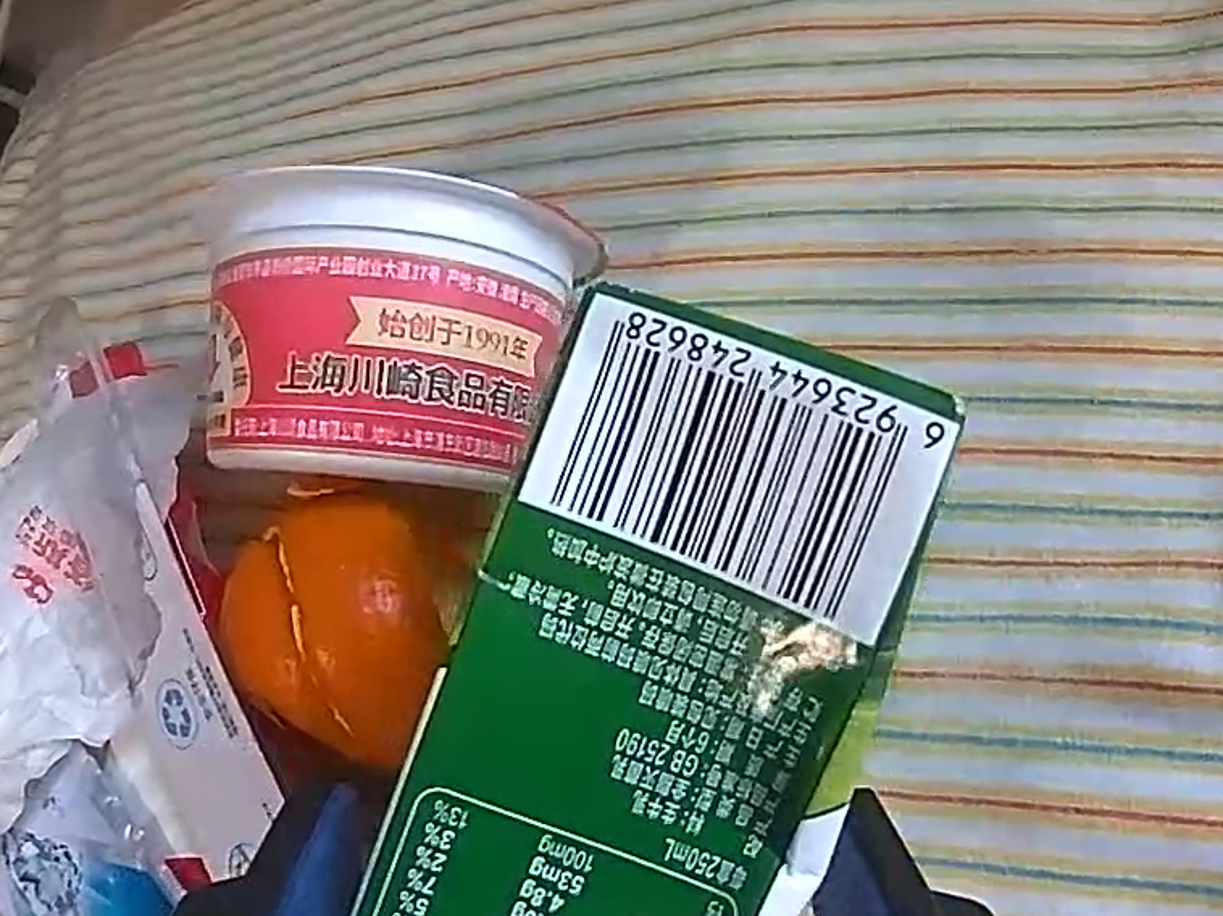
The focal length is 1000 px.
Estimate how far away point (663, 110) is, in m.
0.193
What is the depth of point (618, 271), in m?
0.189
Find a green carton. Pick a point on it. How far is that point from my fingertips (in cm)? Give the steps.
Where the fingertips would meet: at (584, 808), depth: about 12.9 cm
Green carton: at (647, 708), depth: about 9.8 cm
Ahead = object depth - fingertip depth = 9.8 - 12.9 = -3.1 cm
Right of the fingertips: about 0.6 cm
Down from the fingertips: about -1.9 cm
Distance = sqrt(ahead^2 + right^2 + down^2) = sqrt((-3.1)^2 + 0.6^2 + (-1.9)^2) = 3.7 cm
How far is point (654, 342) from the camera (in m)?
0.101
